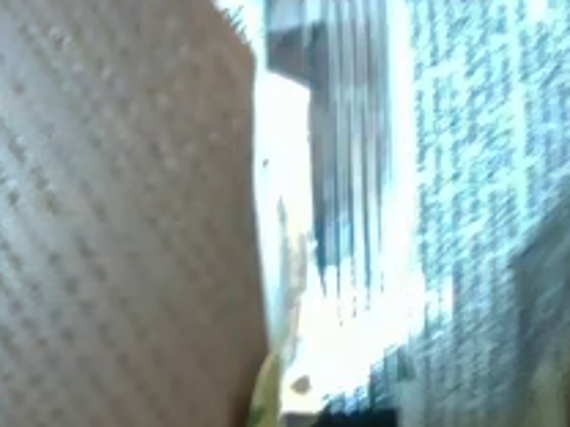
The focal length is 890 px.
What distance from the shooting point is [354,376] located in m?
0.10

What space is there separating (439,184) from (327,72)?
17 mm

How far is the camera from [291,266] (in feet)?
0.33

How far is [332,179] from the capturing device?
0.319ft

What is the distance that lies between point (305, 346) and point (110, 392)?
0.138 feet

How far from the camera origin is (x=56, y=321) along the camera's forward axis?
0.419 feet

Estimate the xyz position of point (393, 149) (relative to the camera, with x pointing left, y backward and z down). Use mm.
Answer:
(-12, -96, -7)

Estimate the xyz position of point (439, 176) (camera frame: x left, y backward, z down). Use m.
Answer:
(-0.017, -0.096, -0.004)

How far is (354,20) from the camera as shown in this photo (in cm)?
9.8

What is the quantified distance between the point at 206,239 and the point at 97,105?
2.3 centimetres

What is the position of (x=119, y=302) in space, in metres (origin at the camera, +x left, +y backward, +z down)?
(0.022, -0.127, 0.013)

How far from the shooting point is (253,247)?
0.13 meters

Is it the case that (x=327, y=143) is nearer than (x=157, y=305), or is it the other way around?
(x=327, y=143)

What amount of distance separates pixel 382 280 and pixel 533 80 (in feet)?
0.09

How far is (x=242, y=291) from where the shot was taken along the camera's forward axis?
0.13 meters

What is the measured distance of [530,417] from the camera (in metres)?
0.10

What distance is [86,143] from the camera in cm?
12.4

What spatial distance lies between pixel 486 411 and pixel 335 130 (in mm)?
37
